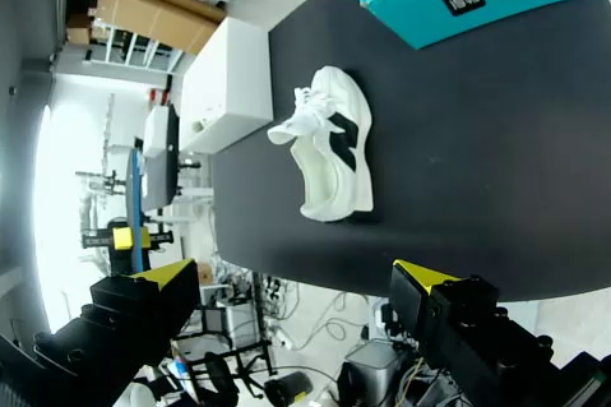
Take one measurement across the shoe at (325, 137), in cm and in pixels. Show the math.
Real size: about 23.9 cm
Edges: (304, 88), (356, 210)
Apparent size = sqrt((356 - 304)^2 + (210 - 88)^2) = 133 px
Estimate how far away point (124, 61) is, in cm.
398.3
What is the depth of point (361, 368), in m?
0.890
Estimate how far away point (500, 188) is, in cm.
29.2
